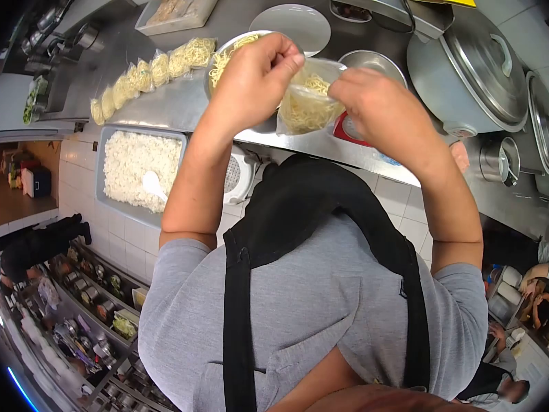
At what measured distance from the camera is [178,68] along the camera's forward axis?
1.817 feet

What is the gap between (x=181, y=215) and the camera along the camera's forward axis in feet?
0.992

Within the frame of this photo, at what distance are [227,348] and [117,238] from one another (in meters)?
2.381

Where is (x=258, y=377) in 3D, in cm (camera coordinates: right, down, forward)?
(-1.5, 14.0, 13.0)

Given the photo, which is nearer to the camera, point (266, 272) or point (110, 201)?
point (266, 272)

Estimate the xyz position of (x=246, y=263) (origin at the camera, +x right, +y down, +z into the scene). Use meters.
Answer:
(-0.030, 0.063, 0.224)

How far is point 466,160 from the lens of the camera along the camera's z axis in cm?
50.4

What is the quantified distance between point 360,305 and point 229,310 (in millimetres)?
129

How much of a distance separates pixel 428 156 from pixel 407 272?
139 mm

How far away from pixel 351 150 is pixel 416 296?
0.486 metres

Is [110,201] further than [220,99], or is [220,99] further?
[110,201]

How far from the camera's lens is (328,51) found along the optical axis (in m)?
0.584

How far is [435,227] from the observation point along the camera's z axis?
0.945ft

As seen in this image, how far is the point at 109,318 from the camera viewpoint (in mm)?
1155

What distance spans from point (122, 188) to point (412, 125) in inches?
47.03

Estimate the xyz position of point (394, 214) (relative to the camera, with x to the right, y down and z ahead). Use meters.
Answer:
(0.934, 0.070, 1.456)

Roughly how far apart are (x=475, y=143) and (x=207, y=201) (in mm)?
940

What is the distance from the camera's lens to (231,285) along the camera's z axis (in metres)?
0.206

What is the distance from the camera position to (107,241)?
186.7 centimetres

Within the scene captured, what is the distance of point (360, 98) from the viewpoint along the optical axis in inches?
7.18
